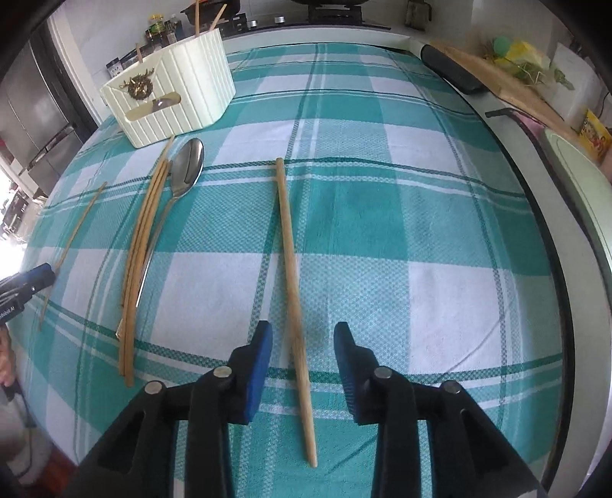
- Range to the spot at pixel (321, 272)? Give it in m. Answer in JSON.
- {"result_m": 0.153}
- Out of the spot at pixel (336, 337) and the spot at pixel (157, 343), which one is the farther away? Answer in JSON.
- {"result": "spot at pixel (157, 343)"}
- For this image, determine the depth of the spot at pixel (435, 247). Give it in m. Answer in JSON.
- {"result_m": 0.153}
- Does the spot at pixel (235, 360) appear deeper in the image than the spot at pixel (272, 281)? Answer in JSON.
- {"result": false}
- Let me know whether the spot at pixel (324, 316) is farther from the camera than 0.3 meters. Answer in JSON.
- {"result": false}
